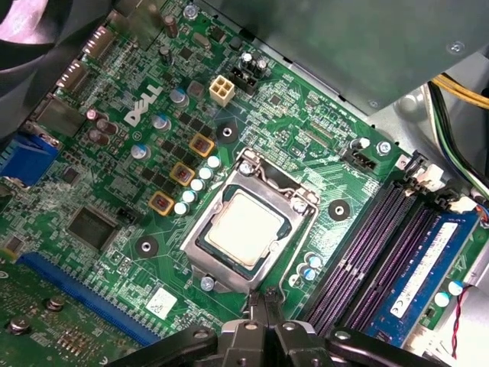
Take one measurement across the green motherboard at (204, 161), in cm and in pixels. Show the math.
True size ≈ 15.9 cm
Edges: (114, 304), (271, 57)
Size in the image = √((271 - 114)² + (304 - 57)²) = 293 px
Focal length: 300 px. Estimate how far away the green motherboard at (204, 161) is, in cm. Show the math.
Depth = focal length × true size / size in the image = 300 × 15.9 / 293 = 16.3 cm
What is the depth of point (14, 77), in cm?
10.7
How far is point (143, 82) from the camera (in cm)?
16.6
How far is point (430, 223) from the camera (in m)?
0.160
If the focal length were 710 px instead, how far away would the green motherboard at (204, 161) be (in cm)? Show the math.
Depth = focal length × true size / size in the image = 710 × 15.9 / 293 = 38.5 cm
